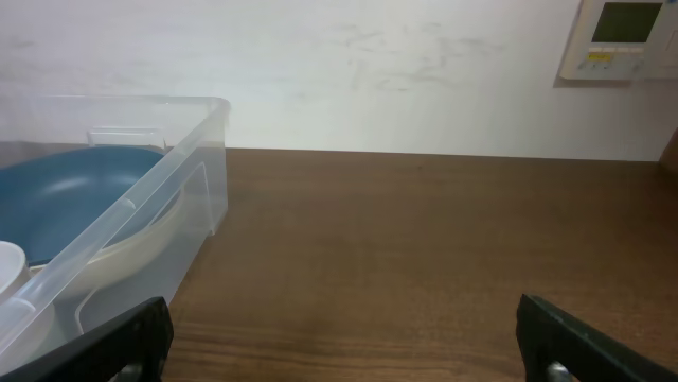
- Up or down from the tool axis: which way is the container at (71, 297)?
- down
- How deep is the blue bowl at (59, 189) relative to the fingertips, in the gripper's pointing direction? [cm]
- 28.3 centimetres
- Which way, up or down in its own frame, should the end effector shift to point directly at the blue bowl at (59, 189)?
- down
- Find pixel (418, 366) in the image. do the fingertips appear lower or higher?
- higher
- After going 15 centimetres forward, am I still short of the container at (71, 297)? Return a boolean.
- false
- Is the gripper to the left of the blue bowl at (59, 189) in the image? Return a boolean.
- false
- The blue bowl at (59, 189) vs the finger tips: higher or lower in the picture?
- higher
